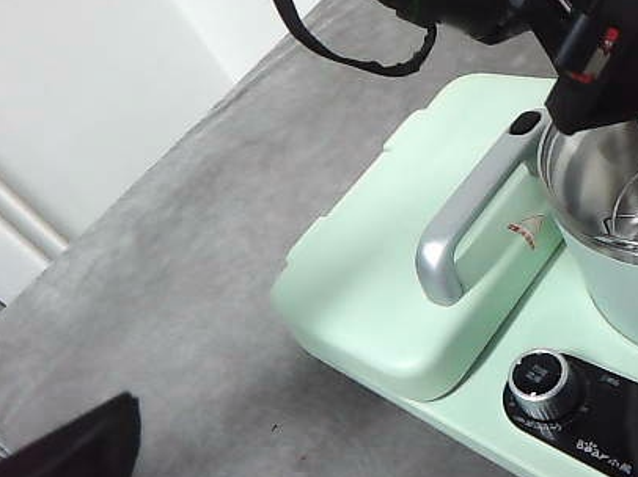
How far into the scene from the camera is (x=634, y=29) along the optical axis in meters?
0.278

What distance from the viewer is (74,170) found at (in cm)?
161.5

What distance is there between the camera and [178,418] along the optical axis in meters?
0.604

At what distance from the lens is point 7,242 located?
5.155 feet

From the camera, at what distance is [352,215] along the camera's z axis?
0.517 meters

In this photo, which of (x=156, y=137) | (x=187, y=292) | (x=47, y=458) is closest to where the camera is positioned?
(x=47, y=458)

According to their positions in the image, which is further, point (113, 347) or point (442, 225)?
point (113, 347)

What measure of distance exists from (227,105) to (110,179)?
769mm

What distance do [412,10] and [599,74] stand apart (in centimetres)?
8.3

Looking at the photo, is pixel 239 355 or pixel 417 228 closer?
pixel 417 228

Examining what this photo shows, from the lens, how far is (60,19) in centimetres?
151.3

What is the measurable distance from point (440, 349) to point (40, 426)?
1.514 ft

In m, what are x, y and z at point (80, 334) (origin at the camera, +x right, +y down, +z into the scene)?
(-0.249, 0.102, 0.774)

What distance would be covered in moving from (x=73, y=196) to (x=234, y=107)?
794 mm

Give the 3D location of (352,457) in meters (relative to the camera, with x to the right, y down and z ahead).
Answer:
(0.023, 0.150, 0.484)

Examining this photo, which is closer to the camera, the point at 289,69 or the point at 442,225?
the point at 442,225

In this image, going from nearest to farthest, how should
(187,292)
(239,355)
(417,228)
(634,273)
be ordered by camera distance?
(634,273)
(417,228)
(239,355)
(187,292)

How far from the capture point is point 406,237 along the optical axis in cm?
46.9

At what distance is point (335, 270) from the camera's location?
19.12 inches

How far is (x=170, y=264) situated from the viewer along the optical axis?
77.8 cm

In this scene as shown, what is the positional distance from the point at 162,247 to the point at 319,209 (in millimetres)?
210

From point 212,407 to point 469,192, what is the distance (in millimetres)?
302

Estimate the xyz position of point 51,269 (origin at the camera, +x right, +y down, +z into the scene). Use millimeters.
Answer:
(-330, 38, 915)
